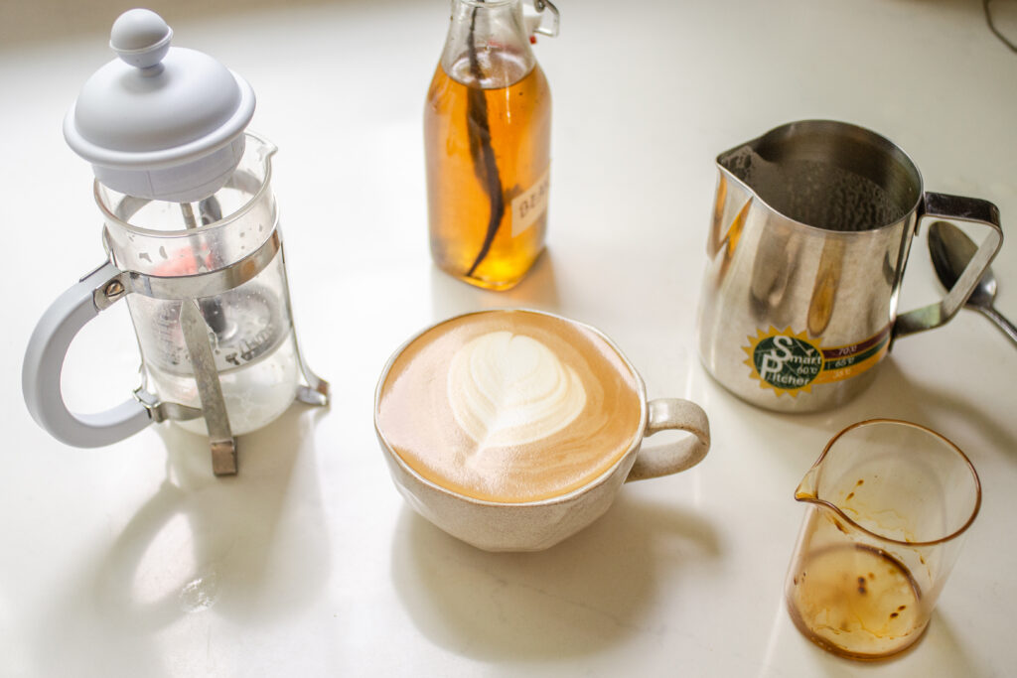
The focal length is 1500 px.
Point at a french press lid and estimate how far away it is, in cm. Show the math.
Pixel: (159, 115)
Endpoints: (110, 36), (217, 188)
Size in the image = sqrt((217 - 110)^2 + (188 - 36)^2) = 186 px
Actual size ≈ 6.7 cm
Distance from the camera = focal length * actual size / size in the image = 1500 * 6.7 / 186 = 54.0 cm
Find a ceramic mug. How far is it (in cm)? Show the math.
Pixel: (542, 383)
Endpoints: (374, 417), (707, 438)
Size in the image = sqrt((707 - 374)^2 + (438 - 417)^2) = 334 px
Actual size ≈ 13.2 cm
Distance from the camera = focal length * actual size / size in the image = 1500 * 13.2 / 334 = 59.3 cm
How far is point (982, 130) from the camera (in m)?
0.828
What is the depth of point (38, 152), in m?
0.802
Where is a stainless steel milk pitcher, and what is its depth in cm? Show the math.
Pixel: (818, 262)
Endpoints: (744, 398), (886, 140)
Size in the image = sqrt((886 - 744)^2 + (398 - 140)^2) = 294 px
Actual size ≈ 12.6 cm
Distance from the camera = focal length * actual size / size in the image = 1500 * 12.6 / 294 = 64.3 cm
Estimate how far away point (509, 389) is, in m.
0.610
